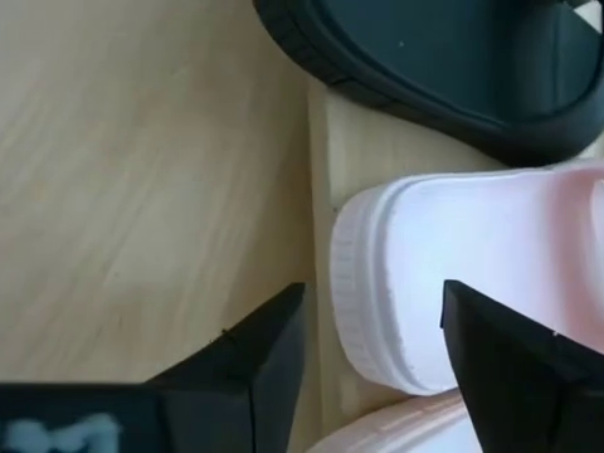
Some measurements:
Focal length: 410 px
sensor-to-spot at pixel column 480, row 287 distance ... 16.1 centimetres.
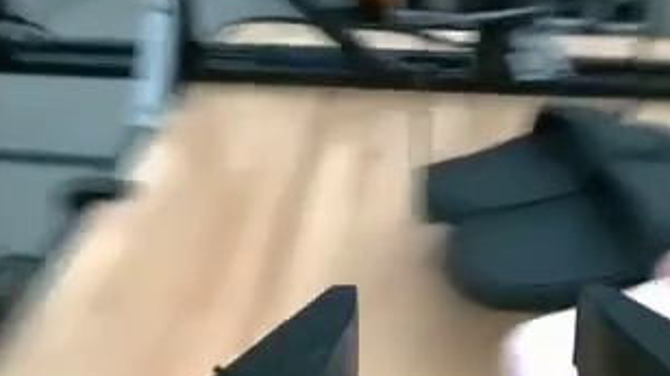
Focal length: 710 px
sensor-to-spot at pixel column 566, row 79 distance ... 78.4 centimetres.
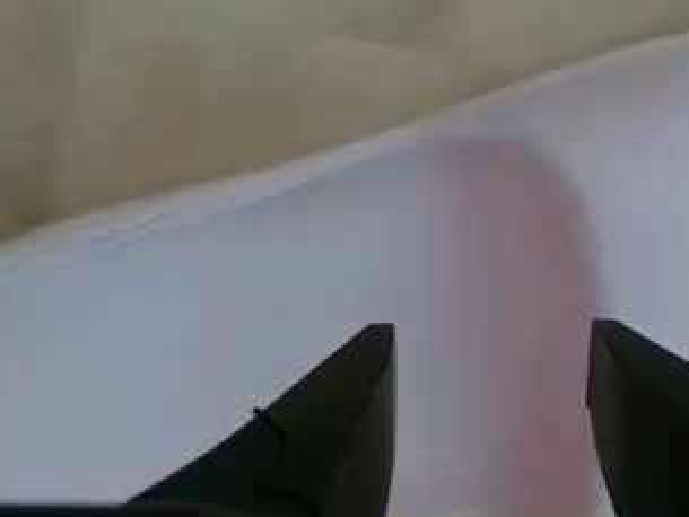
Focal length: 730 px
sensor-to-spot at pixel column 369, row 432 distance ... 7.9 centimetres.
